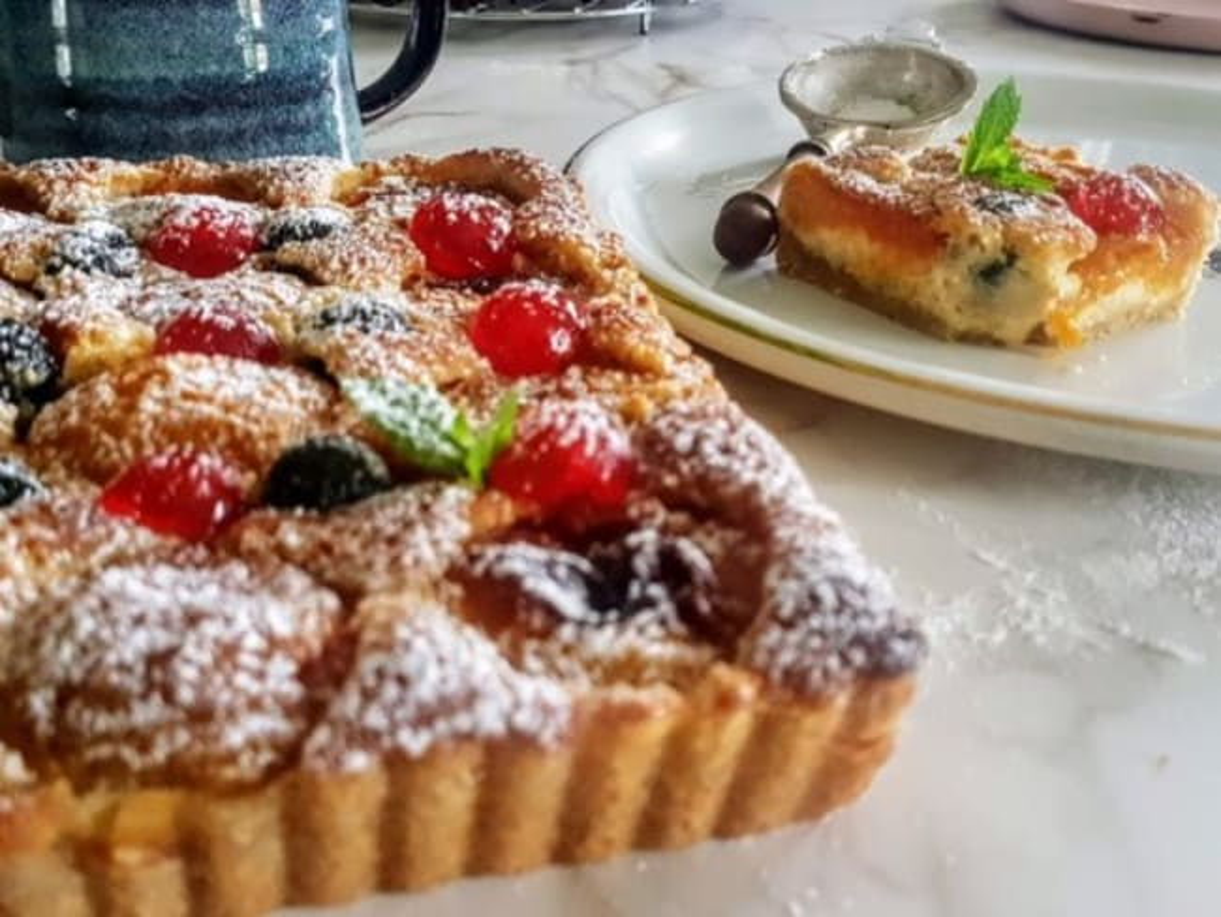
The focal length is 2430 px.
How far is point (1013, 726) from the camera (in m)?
0.353
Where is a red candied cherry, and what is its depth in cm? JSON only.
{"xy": [566, 459], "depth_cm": 33.6}
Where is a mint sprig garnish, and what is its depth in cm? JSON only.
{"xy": [432, 427], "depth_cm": 34.3}
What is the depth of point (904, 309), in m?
0.480
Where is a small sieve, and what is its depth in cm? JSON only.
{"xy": [848, 121], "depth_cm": 55.9}
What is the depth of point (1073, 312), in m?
0.470
